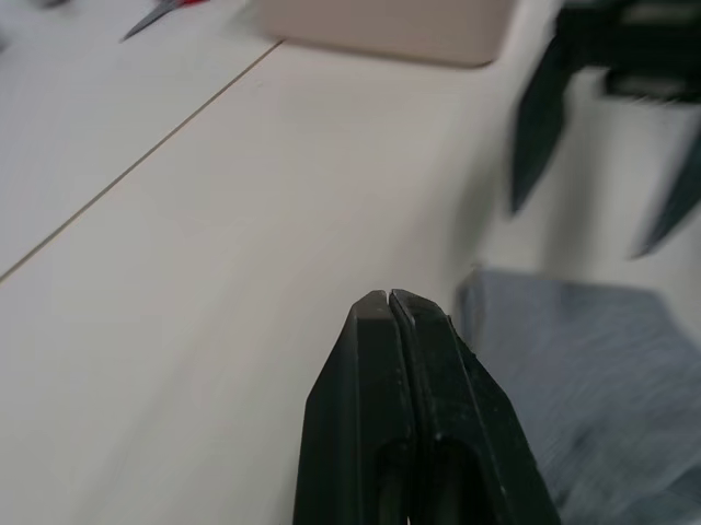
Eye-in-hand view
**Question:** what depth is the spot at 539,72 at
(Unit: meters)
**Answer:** 0.162 meters

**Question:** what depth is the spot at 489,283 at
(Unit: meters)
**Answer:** 0.205 meters

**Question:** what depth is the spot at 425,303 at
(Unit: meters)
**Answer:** 0.081 meters

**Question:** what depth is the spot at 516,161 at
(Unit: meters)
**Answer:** 0.164 meters

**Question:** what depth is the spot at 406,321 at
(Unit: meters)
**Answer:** 0.074 meters

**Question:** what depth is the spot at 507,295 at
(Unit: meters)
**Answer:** 0.200 meters

